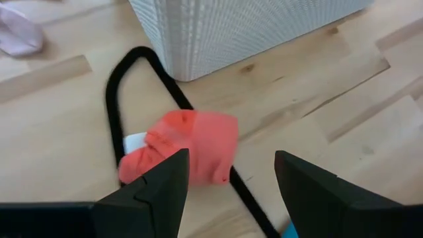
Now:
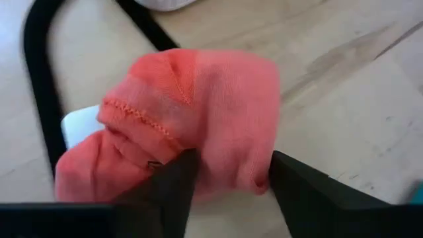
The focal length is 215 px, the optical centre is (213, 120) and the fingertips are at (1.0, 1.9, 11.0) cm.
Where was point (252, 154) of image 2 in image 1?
[220, 166]
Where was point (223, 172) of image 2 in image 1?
[205, 173]
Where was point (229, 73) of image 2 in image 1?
[211, 125]
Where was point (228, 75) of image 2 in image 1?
[210, 126]
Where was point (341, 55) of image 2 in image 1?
[282, 114]
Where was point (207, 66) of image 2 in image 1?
[200, 121]
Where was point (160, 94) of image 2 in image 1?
[175, 131]
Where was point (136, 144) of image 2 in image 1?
[159, 153]
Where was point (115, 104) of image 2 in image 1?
[153, 134]
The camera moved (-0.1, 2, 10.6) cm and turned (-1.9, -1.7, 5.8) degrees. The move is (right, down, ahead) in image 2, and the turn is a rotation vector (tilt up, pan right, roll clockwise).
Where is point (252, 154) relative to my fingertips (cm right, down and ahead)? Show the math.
Match in image 1: (220, 166)
Lens distortion: small
Without the rotation = (220, 166) rotated by (1.9, 1.7, -5.8) degrees = (231, 157)
Parallax in x = 231 - 252 = -21 px
Pixels from centre = 231 - 213 = 18 px
Depth = (focal length × move right - pixels from centre × move ahead) / parallax = (215 × (-0.1) - 18 × 10.6) / (-21) = (-21.5 - 190.8) / (-21) = -212.3 / (-21) = 10.1 cm
Right of the camera = (x - centre x) × depth / focal length = (252 - 213) × 10.1 / 215 = 1.8 cm
Down from the camera = (y - centre y) × depth / focal length = (154 - 120) × 10.1 / 215 = 1.6 cm
Offset = (right, down, depth) - fingertips = (1.8, 1.6, 10.1) - (1.0, 1.9, 11.0) = (0.8, -0.3, -0.9) cm
Between the fingers? yes
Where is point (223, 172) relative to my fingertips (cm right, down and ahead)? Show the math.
Match in image 1: (205, 173)
Lens distortion: small
Without the rotation = (205, 173) rotated by (1.9, 1.7, -5.8) degrees = (216, 166)
Parallax in x = 216 - 223 = -7 px, too small to triangulate
Depth ≈ 9.8 cm
Right of the camera = (x - centre x) × depth / focal length = (223 - 213) × 9.8 / 215 = 0.5 cm
Down from the camera = (y - centre y) × depth / focal length = (172 - 120) × 9.8 / 215 = 2.4 cm
Offset = (right, down, depth) - fingertips = (0.5, 2.4, 9.8) - (1.0, 1.9, 11.0) = (-0.5, 0.5, -1.2) cm
Between the fingers? yes
